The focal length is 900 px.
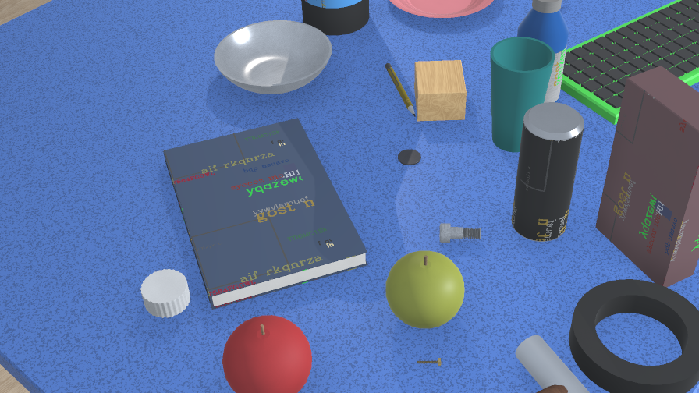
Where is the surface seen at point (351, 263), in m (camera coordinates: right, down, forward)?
(0.002, 0.064, 0.846)

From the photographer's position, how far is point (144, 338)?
2.615ft

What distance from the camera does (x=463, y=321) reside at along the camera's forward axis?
0.80 m

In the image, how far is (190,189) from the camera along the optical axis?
91.4 centimetres

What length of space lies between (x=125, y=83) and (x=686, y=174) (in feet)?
2.18

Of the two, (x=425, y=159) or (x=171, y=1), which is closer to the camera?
(x=425, y=159)

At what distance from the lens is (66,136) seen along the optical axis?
40.03 inches

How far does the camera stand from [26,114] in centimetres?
105.0

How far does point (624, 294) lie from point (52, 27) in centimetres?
81.6

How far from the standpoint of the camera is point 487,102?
1.03 m

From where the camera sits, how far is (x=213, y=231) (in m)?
0.87

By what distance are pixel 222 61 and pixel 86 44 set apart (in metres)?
0.21

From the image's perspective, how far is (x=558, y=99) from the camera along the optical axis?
40.71 inches

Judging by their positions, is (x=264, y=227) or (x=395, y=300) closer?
(x=395, y=300)

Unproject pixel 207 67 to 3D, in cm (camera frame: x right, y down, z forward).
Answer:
(-17.5, -16.0, 110.8)

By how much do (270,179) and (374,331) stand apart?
0.21 m

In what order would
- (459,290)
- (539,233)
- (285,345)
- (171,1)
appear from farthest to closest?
(171,1), (539,233), (459,290), (285,345)
